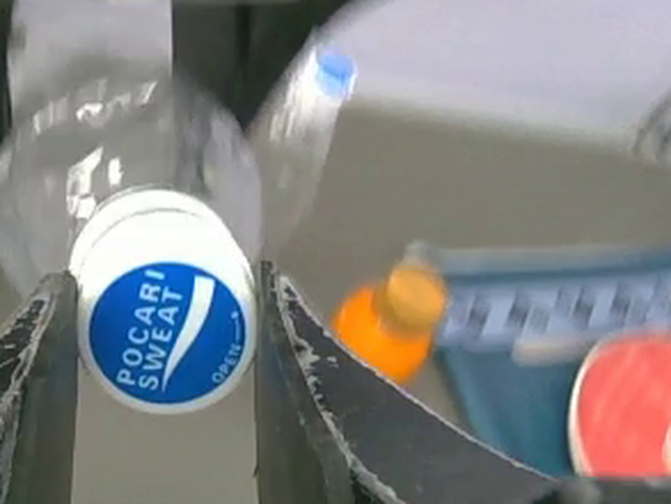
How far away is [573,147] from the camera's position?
909 mm

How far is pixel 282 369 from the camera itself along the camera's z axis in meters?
0.106

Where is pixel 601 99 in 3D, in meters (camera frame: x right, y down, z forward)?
(0.275, -0.162, 0.983)

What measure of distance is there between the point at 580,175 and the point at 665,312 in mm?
152

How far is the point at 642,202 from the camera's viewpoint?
0.900 meters

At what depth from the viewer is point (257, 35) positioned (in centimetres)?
22.4

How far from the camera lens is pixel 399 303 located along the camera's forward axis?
553 millimetres

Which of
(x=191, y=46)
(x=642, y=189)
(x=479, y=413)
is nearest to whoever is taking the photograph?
(x=191, y=46)

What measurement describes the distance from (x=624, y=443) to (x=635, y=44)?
0.419m

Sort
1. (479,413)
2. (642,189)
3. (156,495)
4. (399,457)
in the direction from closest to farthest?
(399,457) → (156,495) → (479,413) → (642,189)

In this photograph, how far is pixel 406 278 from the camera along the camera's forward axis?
564 millimetres

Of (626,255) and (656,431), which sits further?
(626,255)

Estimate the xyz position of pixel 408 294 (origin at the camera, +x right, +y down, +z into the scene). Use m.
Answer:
(0.042, 0.025, 0.557)

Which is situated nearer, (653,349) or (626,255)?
(653,349)

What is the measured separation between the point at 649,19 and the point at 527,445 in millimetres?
453

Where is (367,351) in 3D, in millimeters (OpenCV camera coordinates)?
(18, 61, 573)

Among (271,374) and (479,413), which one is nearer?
(271,374)

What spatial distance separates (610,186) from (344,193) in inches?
11.34

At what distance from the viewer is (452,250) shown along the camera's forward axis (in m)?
0.760

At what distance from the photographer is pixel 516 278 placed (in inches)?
30.20

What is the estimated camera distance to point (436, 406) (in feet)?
2.183

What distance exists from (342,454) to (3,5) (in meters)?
0.129

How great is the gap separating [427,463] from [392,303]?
18.75 inches
